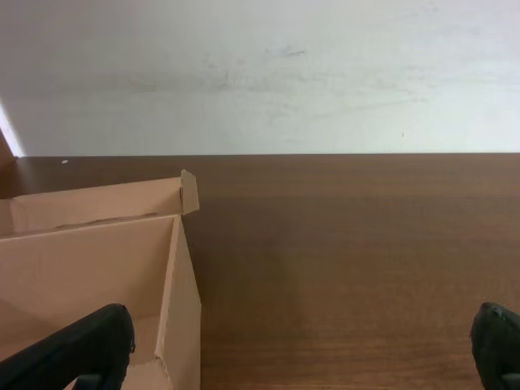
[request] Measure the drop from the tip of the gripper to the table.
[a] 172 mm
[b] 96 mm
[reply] [a]
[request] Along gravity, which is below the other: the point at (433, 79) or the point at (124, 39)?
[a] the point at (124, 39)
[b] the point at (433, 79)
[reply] [b]
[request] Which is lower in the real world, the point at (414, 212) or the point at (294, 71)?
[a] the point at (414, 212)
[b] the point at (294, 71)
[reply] [a]
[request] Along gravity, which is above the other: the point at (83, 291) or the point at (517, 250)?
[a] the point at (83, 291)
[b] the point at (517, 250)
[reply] [a]
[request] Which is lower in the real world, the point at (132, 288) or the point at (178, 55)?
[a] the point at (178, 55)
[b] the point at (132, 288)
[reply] [b]
